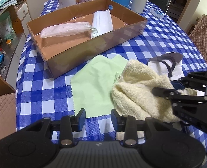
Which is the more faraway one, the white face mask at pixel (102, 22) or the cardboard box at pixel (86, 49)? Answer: That would be the white face mask.
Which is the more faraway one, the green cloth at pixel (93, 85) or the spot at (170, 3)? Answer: That would be the spot at (170, 3).
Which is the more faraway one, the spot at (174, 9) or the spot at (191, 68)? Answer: That would be the spot at (174, 9).
